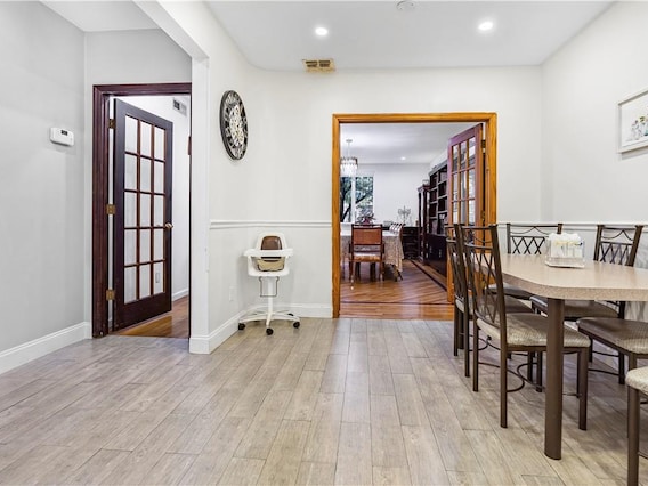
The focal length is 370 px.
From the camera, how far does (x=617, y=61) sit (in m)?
2.54

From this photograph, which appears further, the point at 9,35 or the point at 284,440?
the point at 9,35

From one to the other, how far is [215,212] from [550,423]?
2.53 meters

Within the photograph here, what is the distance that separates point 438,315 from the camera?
3915mm

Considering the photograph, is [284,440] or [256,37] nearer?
[284,440]

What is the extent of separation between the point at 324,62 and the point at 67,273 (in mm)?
2938

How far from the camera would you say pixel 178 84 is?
10.4 ft

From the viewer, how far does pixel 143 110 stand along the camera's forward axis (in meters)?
3.69

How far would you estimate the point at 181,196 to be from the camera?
481 centimetres

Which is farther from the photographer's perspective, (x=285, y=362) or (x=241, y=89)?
(x=241, y=89)

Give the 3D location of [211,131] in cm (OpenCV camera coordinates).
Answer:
(-86, -85, 284)

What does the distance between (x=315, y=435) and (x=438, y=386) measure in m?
0.89

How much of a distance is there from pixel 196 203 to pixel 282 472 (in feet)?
6.63

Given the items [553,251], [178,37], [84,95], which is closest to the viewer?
[553,251]

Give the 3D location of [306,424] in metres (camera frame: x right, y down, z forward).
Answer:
(-0.08, 0.87, 1.76)

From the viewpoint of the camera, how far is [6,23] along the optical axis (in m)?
2.47

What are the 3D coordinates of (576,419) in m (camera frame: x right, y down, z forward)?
(1.26, 0.88, 1.78)

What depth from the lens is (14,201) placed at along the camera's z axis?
8.34 feet

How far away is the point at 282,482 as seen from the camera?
1.37m

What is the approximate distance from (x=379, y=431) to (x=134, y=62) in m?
3.44

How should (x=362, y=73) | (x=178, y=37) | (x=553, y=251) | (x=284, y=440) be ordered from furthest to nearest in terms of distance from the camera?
(x=362, y=73), (x=178, y=37), (x=553, y=251), (x=284, y=440)

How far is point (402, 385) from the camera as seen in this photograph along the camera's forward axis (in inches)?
86.8

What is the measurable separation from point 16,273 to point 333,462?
2.47m
